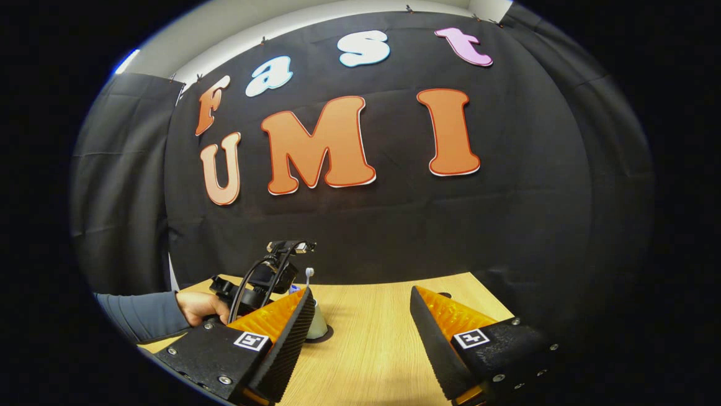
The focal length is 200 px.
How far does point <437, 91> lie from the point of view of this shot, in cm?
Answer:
roughly 52.1 centimeters
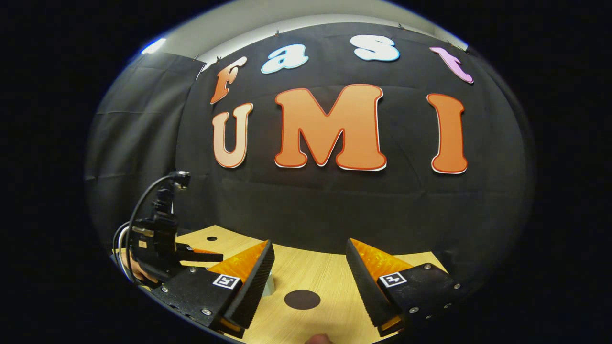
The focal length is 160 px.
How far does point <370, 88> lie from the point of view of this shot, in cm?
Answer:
roughly 38.3 centimeters
